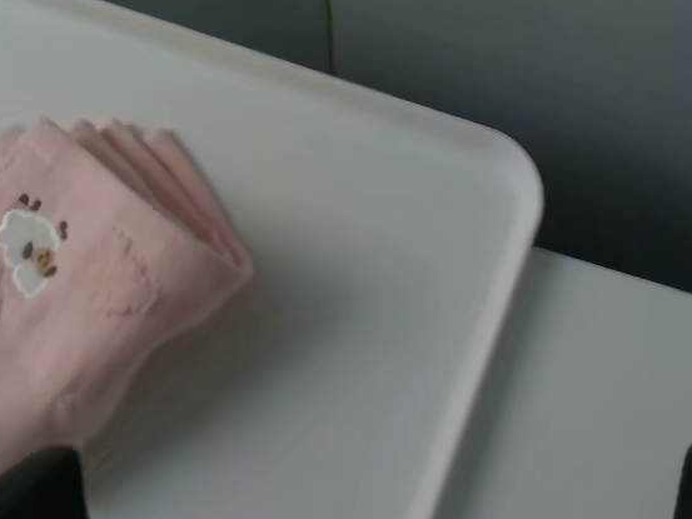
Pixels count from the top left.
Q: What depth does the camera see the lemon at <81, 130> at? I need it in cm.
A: lemon not visible
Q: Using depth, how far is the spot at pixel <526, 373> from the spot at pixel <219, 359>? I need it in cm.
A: 13.8
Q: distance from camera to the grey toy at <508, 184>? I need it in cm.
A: not in view
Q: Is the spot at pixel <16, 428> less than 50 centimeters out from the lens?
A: yep
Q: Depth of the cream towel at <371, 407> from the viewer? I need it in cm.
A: can't see any cream towel
